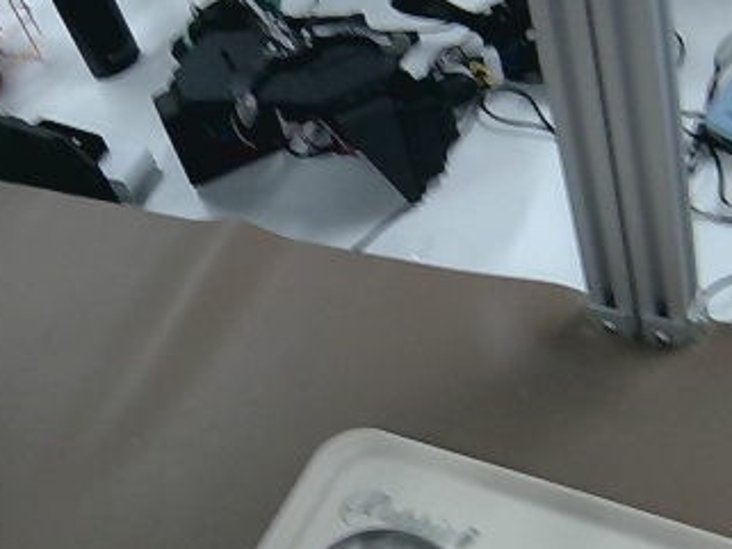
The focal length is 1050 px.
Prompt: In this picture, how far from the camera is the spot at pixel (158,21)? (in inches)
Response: 55.9 inches

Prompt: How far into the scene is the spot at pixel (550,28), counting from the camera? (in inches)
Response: 21.4 inches

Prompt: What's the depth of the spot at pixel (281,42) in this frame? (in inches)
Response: 40.1 inches

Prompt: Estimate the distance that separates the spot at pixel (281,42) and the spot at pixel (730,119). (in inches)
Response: 16.3 inches

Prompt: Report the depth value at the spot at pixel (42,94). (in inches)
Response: 53.8 inches

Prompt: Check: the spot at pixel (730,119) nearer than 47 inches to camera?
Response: Yes

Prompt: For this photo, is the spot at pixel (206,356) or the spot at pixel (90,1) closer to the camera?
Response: The spot at pixel (206,356)

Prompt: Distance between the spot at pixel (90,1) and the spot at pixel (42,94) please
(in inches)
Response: 6.1 inches

